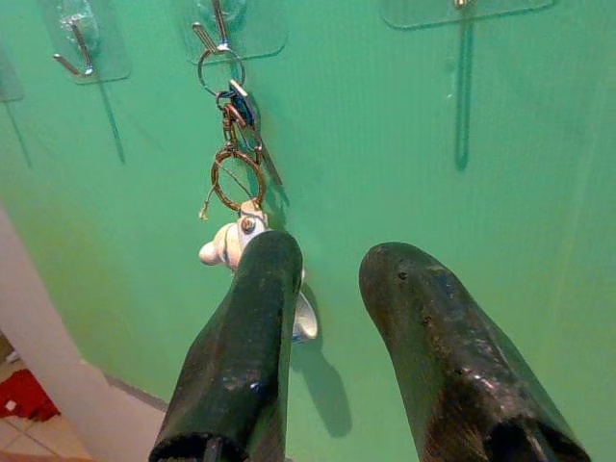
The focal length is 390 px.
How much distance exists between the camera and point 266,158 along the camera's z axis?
0.558ft

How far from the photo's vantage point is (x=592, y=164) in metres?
0.115

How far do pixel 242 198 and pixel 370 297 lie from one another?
10.8 centimetres

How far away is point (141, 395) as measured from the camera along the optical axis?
0.392m

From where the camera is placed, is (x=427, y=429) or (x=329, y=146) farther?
(x=329, y=146)

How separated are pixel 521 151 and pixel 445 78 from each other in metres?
0.034

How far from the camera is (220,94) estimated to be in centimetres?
15.9

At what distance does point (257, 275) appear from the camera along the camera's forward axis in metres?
0.079

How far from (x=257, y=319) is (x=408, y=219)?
0.334 feet

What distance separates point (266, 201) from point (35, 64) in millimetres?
167

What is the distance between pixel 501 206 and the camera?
13.4 cm

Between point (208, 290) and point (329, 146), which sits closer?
point (329, 146)

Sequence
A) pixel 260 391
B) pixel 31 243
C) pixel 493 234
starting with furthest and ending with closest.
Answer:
pixel 31 243
pixel 493 234
pixel 260 391

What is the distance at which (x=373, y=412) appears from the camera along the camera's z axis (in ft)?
0.705

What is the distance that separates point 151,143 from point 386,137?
0.130 metres

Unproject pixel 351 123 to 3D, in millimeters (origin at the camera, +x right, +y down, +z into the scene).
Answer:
(16, -40, 147)

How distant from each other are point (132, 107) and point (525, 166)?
18.6cm

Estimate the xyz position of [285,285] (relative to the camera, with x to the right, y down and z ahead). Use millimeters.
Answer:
(-5, 12, 80)

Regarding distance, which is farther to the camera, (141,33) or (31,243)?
(31,243)

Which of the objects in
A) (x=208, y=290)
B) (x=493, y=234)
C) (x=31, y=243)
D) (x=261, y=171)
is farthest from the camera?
(x=31, y=243)

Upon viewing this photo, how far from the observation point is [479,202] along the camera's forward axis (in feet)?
0.450

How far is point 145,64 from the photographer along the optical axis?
182mm

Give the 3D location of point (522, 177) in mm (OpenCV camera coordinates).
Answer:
(71, -17, 127)
